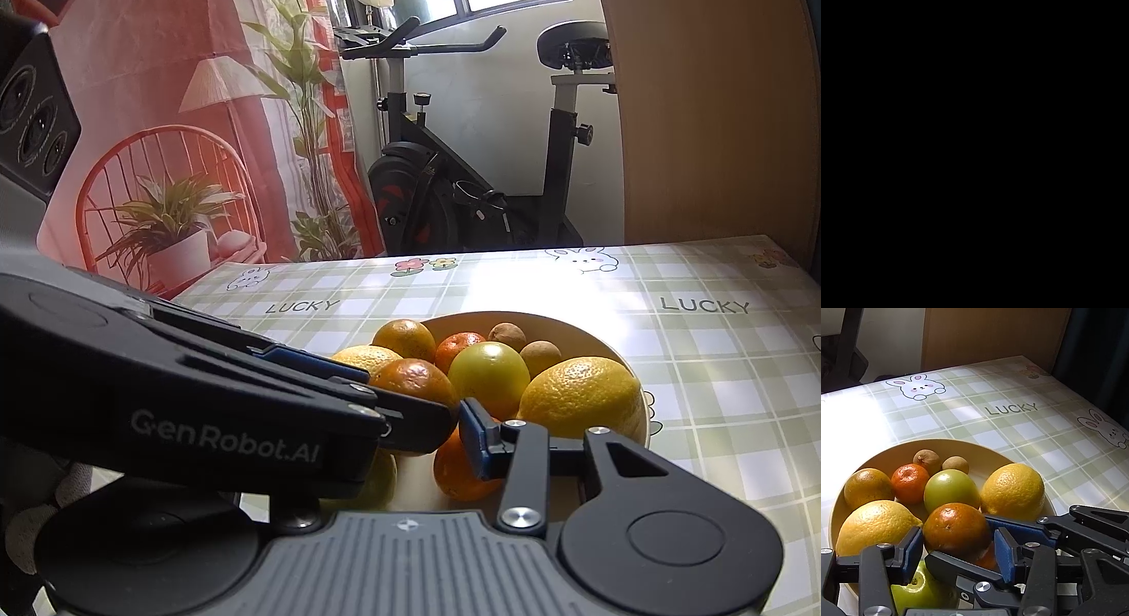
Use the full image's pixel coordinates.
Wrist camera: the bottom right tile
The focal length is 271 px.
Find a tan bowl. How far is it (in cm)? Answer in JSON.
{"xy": [981, 451], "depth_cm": 28.0}
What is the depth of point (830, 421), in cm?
32.5
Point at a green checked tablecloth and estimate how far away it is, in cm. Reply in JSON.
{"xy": [1035, 428], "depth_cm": 36.6}
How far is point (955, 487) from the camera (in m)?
0.212
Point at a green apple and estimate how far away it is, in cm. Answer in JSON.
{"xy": [950, 491], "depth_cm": 21.0}
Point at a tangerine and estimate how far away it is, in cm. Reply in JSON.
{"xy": [911, 482], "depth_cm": 22.8}
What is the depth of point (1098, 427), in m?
0.399
